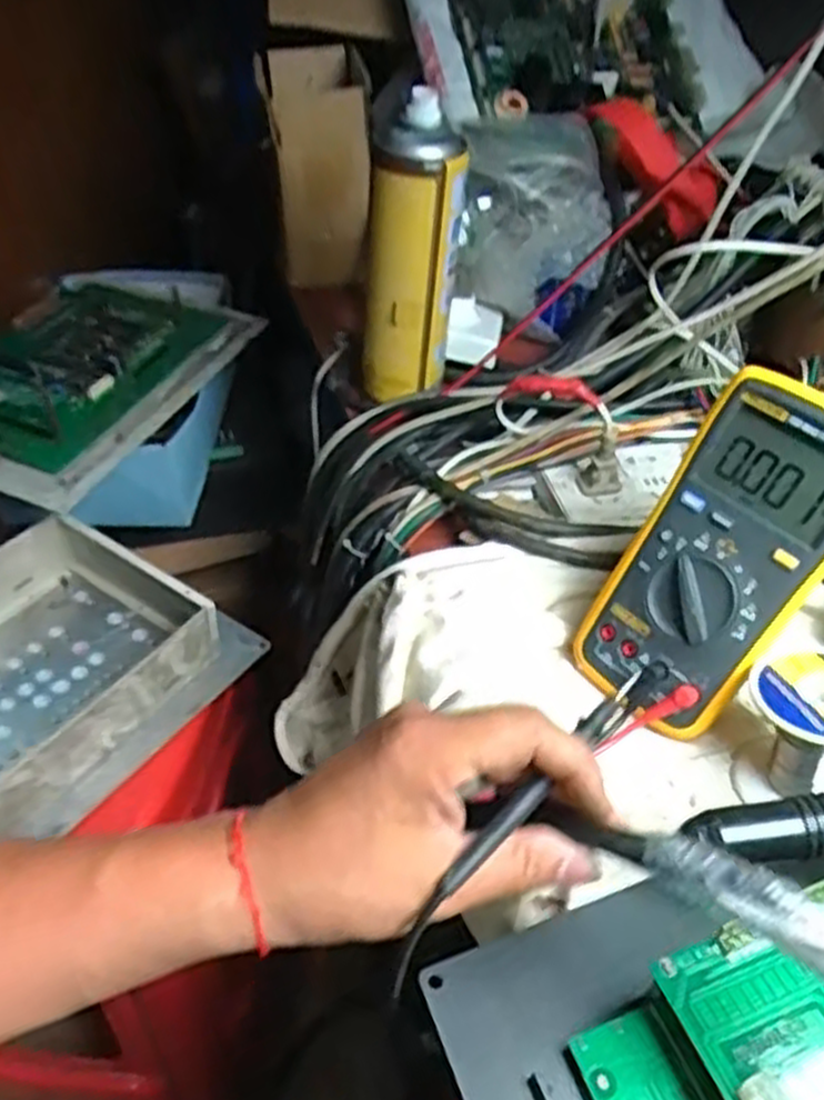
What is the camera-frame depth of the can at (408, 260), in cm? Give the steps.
Opposite edges: (422, 85), (410, 395)
Actual size parallel to the image plane ≈ 21.6 cm
Size in pixels = √((422 − 410)² + (395 − 85)²) = 310 px
Focal length ≈ 880 px
Depth = focal length × actual size ÷ size in pixels = 880 × 21.6 ÷ 310 = 61.3 cm
